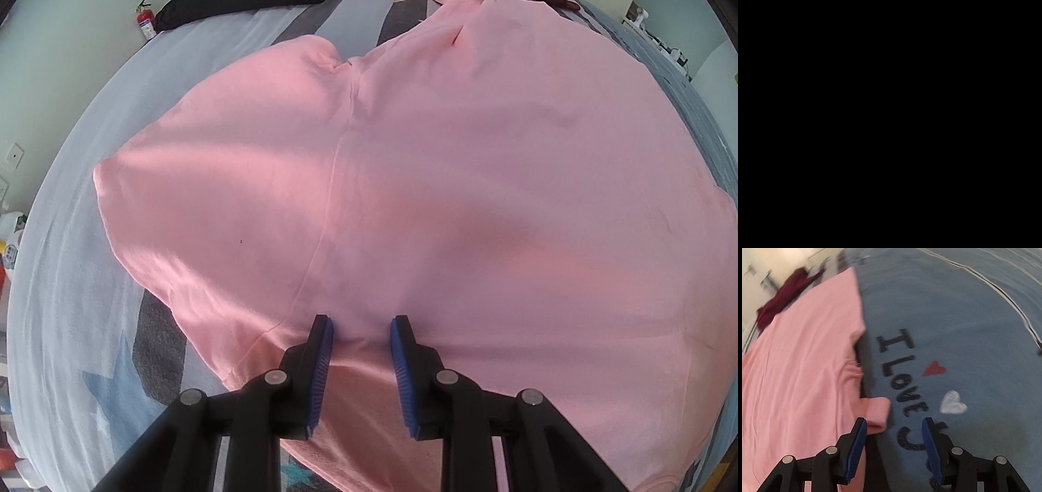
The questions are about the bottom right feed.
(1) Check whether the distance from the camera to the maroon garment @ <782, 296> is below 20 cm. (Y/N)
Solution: N
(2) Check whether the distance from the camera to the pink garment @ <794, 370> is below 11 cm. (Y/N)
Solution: N
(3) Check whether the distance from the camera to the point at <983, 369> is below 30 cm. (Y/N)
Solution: Y
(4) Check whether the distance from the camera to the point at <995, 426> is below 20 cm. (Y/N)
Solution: Y
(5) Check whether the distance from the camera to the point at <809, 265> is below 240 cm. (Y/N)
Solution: Y
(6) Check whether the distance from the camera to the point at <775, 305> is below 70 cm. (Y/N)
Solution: Y
